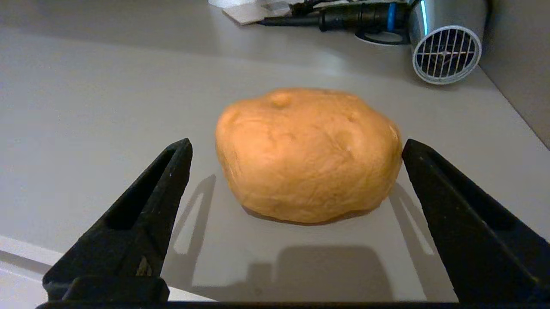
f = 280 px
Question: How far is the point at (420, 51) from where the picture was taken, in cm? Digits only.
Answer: 27.7

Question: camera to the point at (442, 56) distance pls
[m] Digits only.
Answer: 0.282

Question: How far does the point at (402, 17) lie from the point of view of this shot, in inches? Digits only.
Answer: 13.3

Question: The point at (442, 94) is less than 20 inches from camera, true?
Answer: yes

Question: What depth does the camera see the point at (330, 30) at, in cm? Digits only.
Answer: 38.8

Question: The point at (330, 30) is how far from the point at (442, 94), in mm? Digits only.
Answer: 185

